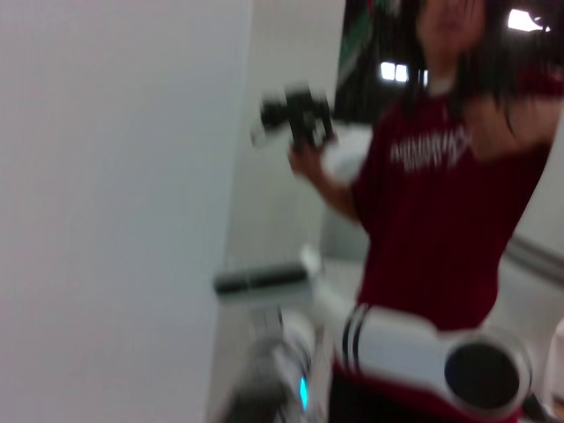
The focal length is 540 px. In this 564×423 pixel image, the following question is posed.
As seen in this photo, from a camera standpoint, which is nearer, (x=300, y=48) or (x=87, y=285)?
(x=87, y=285)

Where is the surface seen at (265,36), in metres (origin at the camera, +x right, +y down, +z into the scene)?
(-0.037, -0.623, 1.898)

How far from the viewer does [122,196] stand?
760mm

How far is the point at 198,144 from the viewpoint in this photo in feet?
2.601

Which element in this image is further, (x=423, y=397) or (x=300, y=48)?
(x=300, y=48)

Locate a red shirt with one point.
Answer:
(441,203)

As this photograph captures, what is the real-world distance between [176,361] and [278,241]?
3.876 ft

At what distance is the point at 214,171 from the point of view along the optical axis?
797mm

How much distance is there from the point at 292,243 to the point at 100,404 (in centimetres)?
124.7

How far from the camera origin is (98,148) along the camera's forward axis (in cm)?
75.6

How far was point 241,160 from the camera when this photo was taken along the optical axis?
190.0cm

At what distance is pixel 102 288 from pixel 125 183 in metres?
0.149

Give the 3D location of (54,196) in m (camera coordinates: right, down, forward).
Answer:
(-0.303, -0.023, 0.738)

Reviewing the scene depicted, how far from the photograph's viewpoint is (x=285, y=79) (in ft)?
6.249

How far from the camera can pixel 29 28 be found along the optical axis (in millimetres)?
739

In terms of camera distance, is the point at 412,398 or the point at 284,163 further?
the point at 284,163

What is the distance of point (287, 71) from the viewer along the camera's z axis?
1.907 m

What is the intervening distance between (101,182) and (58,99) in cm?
12.8
